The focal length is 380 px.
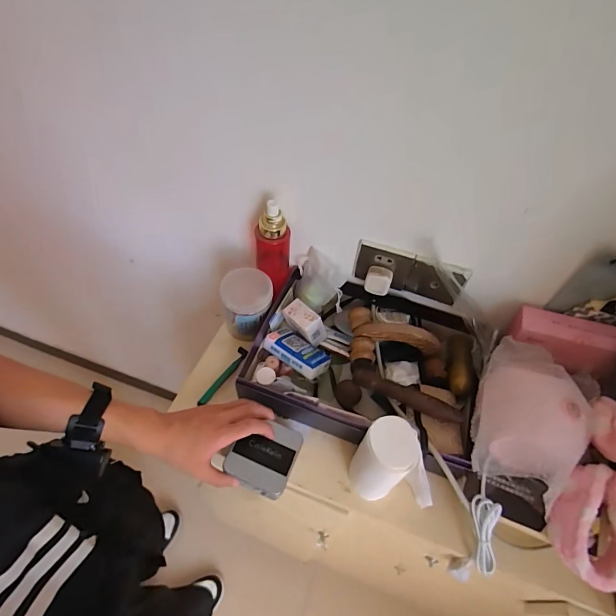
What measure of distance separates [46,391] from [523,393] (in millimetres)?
563

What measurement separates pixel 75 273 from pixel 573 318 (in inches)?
52.99

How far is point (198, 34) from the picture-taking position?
51.6cm

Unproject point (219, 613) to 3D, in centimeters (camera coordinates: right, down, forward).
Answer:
(-31.8, 109.9, 136.6)

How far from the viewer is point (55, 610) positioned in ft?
0.99

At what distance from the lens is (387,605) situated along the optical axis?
50.90 inches

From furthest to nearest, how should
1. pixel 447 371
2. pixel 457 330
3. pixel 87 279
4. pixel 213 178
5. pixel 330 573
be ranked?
pixel 330 573, pixel 87 279, pixel 213 178, pixel 457 330, pixel 447 371

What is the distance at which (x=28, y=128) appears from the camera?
3.027 ft

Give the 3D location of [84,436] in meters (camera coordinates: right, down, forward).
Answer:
(-0.255, 0.146, 0.433)

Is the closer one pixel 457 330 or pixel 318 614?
pixel 457 330

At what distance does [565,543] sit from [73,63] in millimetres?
1096

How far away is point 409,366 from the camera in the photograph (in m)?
0.62

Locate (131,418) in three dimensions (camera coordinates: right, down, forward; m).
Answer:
(-0.212, 0.133, 0.457)

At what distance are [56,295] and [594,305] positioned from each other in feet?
4.78

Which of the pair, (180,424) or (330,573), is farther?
(330,573)

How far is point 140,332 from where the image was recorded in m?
1.37

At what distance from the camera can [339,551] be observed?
1.23 m

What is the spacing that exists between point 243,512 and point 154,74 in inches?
49.40

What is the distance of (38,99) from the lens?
2.775ft

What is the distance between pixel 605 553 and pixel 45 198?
1.39m

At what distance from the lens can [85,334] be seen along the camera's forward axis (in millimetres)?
1361

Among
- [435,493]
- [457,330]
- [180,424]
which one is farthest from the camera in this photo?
[457,330]

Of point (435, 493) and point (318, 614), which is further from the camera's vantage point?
point (318, 614)
